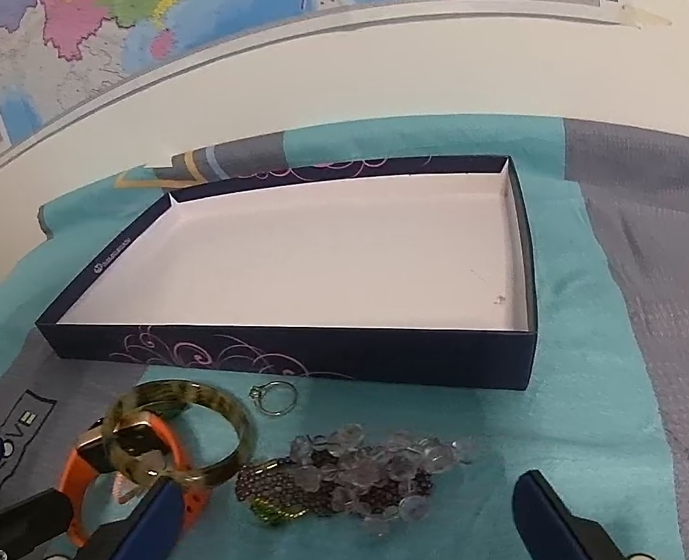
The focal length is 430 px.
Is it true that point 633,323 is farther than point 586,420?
Yes

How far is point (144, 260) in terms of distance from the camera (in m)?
0.33

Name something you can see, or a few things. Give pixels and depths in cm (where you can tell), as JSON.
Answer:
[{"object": "shallow dark-blue box", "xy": [287, 355], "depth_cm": 18.0}, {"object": "thin silver ring", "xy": [275, 400]}, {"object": "cloth", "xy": [585, 438], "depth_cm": 13.1}]

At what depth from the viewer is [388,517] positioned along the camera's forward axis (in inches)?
4.89

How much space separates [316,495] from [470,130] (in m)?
0.32

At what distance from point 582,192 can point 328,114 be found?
0.24 metres

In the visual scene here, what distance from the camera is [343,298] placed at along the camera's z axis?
0.23 meters

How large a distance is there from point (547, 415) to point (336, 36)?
1.139ft

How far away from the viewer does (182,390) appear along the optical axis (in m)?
0.18

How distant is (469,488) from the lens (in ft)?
0.42

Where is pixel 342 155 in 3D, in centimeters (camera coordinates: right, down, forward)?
(-0.2, -11.6, 38.4)

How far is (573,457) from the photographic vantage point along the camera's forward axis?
0.13 metres

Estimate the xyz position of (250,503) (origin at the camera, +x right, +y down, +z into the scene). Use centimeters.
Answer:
(-3.4, 7.7, 13.1)

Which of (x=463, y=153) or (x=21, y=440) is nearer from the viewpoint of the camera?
(x=21, y=440)

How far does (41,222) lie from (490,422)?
0.67 m

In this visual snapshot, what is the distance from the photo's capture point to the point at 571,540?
6.7 centimetres

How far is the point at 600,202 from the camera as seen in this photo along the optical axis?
0.849ft

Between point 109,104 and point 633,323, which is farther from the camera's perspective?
point 109,104
